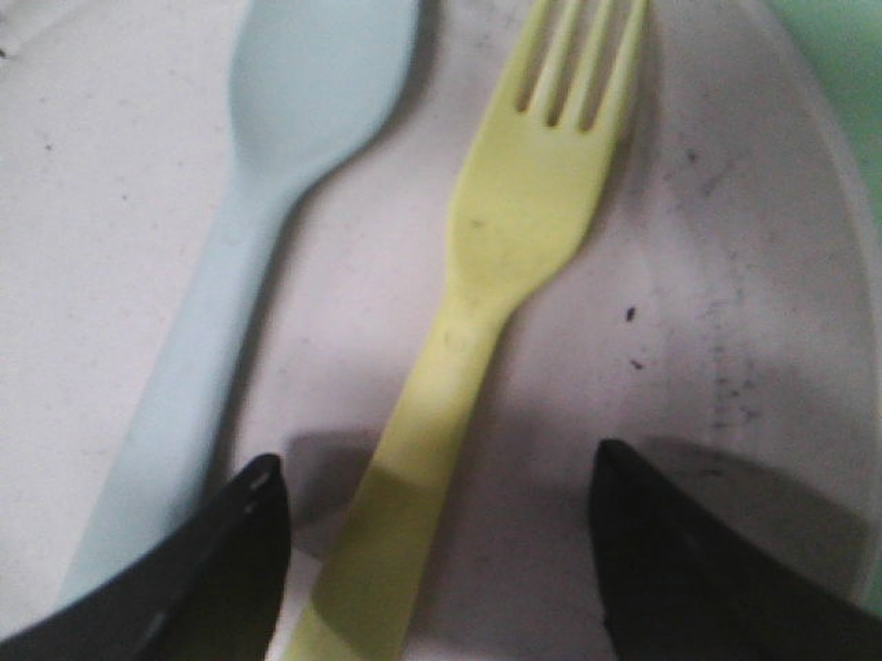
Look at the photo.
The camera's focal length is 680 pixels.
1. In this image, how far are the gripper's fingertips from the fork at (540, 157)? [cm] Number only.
6.1
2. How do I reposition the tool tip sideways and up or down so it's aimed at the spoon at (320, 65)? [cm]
2.3 left; 7.0 up
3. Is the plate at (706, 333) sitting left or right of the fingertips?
right
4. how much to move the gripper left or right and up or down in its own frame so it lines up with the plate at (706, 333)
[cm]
4.5 right; 2.5 up
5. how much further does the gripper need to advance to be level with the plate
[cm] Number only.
1.6
